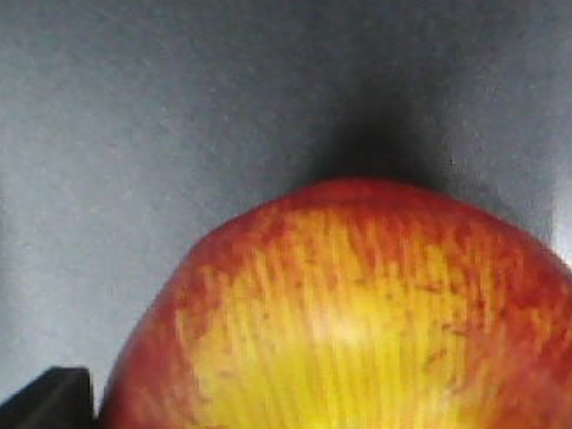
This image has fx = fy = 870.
Input: Point x=117, y=108 is how far from point x=50, y=252?
(A) 15.4 centimeters
(B) 3.4 centimeters
(C) 7.3 centimeters
(D) 32.6 centimeters
Output: B
Input: Looking at this photo, what's the depth of point x=432, y=407?
(A) 14.4 centimeters
(B) 9.5 centimeters
Output: B
Input: Estimate the extra distance from the camera to point x=227, y=217 compared with point x=486, y=215.
(A) 10.7 centimeters
(B) 6.2 centimeters
Output: B
Input: At what distance from the camera does point x=50, y=252 appear?
(A) 9.7 centimeters
(B) 18.7 centimeters
Output: B
